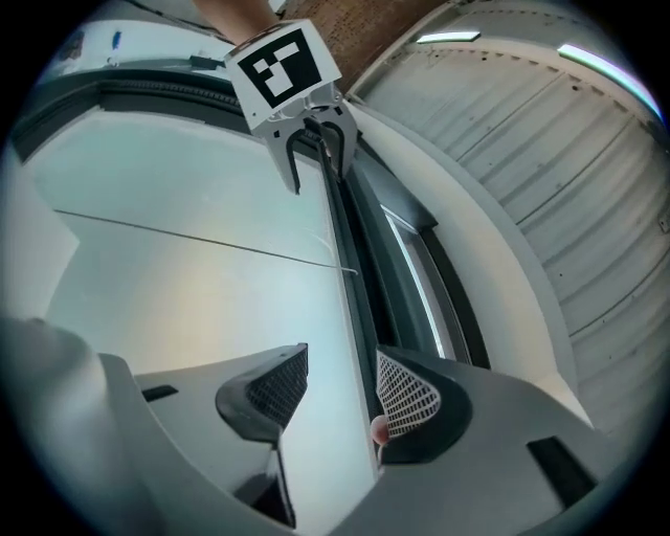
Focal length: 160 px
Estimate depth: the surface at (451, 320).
61.2 centimeters
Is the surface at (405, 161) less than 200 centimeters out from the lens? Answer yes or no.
Yes
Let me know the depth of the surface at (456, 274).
68.1 centimeters
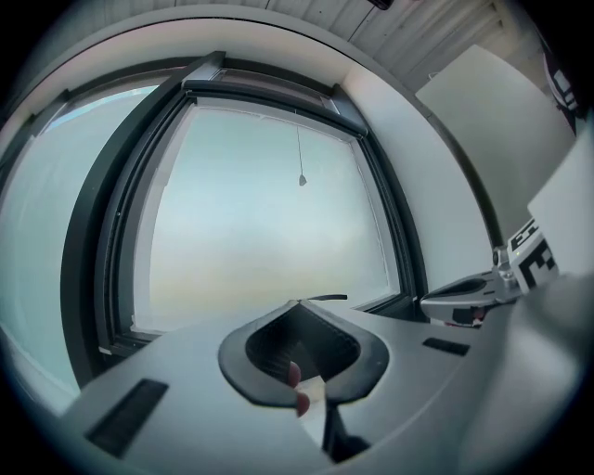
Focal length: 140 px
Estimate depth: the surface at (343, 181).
51.2 centimeters
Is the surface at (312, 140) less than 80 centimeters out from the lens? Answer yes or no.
Yes
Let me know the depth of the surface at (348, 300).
35.9 centimeters
